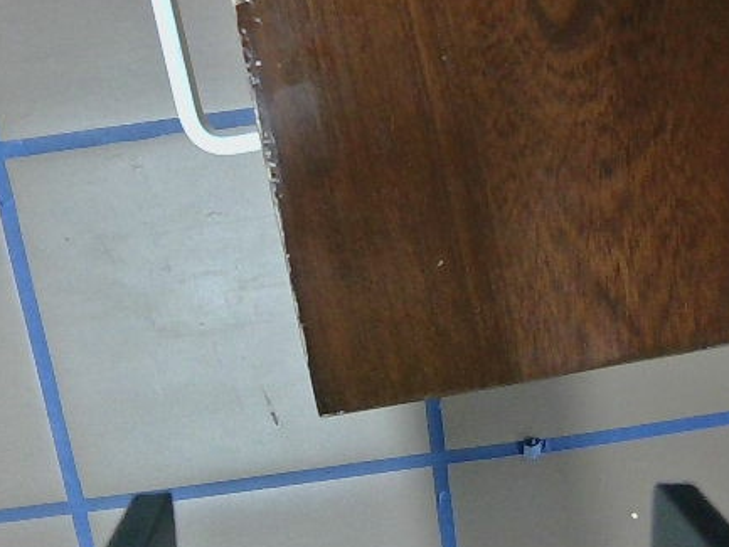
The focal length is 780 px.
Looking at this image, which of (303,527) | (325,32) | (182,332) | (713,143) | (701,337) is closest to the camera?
(325,32)

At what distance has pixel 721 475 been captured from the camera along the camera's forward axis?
0.542 m

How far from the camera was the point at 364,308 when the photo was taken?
0.881ft

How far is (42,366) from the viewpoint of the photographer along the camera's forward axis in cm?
49.6

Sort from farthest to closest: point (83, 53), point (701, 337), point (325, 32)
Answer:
point (83, 53) > point (701, 337) > point (325, 32)

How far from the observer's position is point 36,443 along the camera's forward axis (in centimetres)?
51.2

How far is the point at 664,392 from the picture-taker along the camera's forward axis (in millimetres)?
522

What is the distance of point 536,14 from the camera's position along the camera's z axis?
0.241 metres

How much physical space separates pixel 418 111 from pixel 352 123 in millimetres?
21

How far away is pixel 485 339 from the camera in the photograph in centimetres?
27.6

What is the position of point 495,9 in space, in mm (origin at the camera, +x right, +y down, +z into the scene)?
(41, -83, 240)

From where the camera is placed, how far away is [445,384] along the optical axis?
11.01 inches

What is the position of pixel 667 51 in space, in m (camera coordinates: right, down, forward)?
(0.097, -0.071, 0.248)

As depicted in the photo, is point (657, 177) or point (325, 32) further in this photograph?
point (657, 177)

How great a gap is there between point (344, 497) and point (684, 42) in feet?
1.248

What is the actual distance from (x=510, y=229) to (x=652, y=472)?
13.51 inches

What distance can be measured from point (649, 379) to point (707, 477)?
3.37 inches

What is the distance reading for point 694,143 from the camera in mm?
261

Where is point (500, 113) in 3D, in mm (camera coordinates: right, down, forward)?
(44, -52, 251)

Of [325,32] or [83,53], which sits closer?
[325,32]

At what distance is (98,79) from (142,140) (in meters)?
0.042

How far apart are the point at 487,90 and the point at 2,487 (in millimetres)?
437
